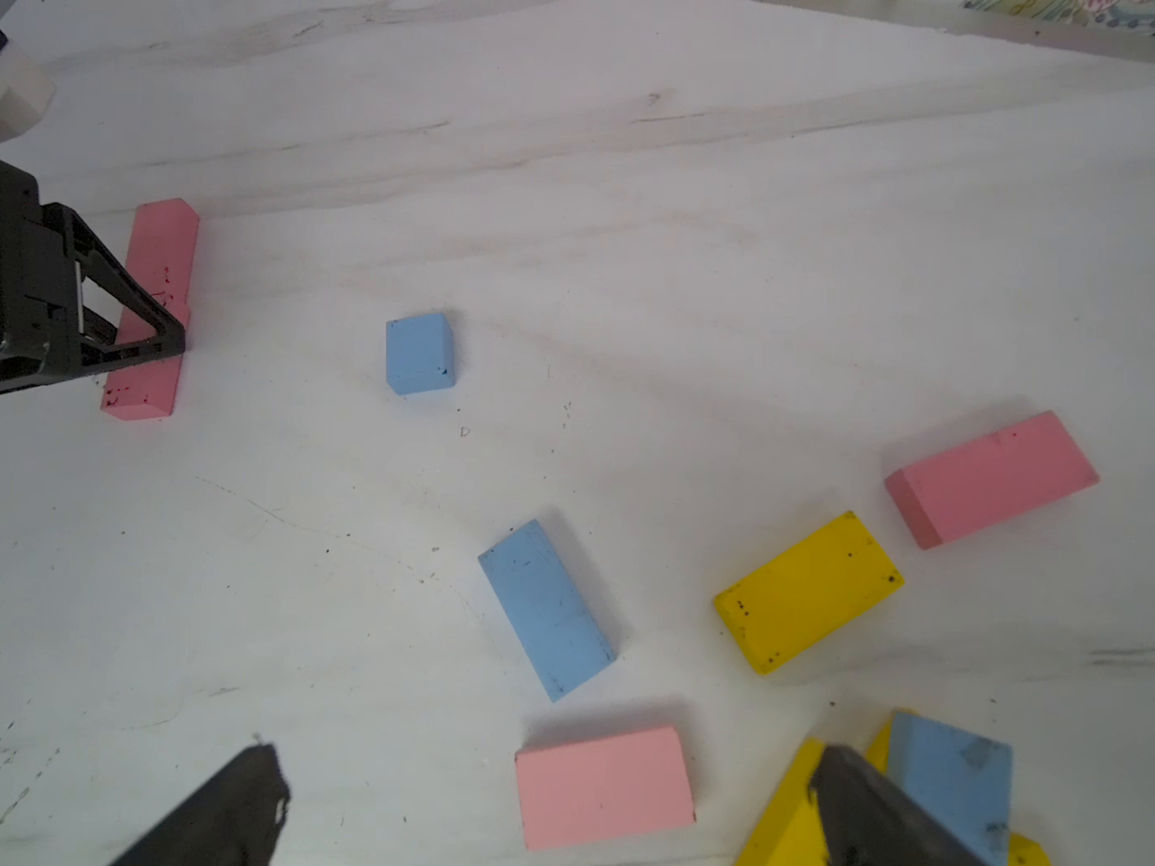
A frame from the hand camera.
With fake shallow focus locked on the nearest part of the scene, which of the blue block at (952, 785) or the blue cube at (418, 354) would look softer?
Answer: The blue cube.
When the blue block at (952, 785) is pulled away from the pink block at (605, 787), which side of the blue block at (952, 785) goes last, right or left?
Answer: Left.
If x increases rightward in the image, is the image x of the blue cube at (418, 354) minus the image x of the pink block at (605, 787) negative or positive?
Answer: Negative.
Suppose someone at the camera is told the blue block at (952, 785) is leftward of the blue cube at (418, 354). Were they told the truth?
Answer: No.
Which of the pink block at (605, 787) or the blue cube at (418, 354) survives longer if the picture is cropped upward from its bottom?
Answer: The blue cube.
Suppose the image is a map with north at the bottom. Is the pink block at (605, 787) north of the blue cube at (418, 354)?
Answer: Yes.
